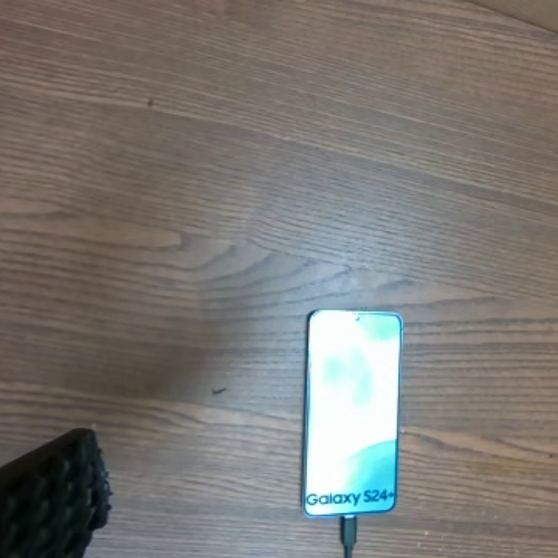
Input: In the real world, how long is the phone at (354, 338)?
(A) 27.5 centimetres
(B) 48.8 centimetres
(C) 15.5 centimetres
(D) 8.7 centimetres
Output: C
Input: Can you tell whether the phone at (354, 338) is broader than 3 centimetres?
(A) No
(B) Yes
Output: B
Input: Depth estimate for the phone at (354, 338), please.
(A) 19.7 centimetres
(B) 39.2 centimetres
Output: B
